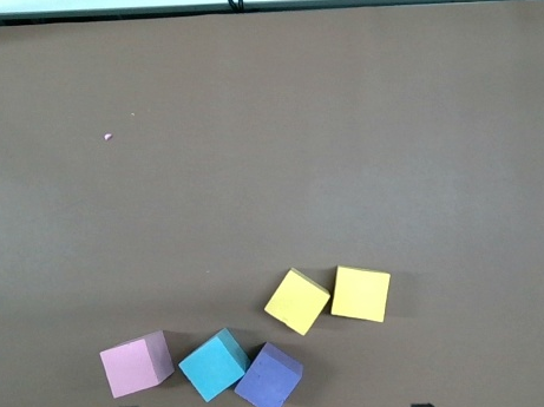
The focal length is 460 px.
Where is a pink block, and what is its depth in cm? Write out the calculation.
Position in the image: (137, 363)
Edges: (106, 375), (168, 354)
Apparent size = √((168 − 106)² + (375 − 354)²) = 65 px
Real size ≈ 8.0 cm
Depth = focal length × real size / apparent size = 460 × 8.0 / 65 = 56.6 cm
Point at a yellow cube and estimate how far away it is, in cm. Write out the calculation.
Position in the image: (297, 302)
Edges: (284, 322), (311, 281)
Apparent size = √((311 − 284)² + (322 − 281)²) = 49 px
Real size ≈ 6.0 cm
Depth = focal length × real size / apparent size = 460 × 6.0 / 49 = 56.3 cm
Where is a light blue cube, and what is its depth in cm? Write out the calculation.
Position in the image: (218, 361)
Edges: (202, 346), (231, 384)
Apparent size = √((231 − 202)² + (384 − 346)²) = 48 px
Real size ≈ 5.9 cm
Depth = focal length × real size / apparent size = 460 × 5.9 / 48 = 56.5 cm
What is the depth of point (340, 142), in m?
0.616
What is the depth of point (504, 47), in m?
0.610
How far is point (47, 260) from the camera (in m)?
0.627
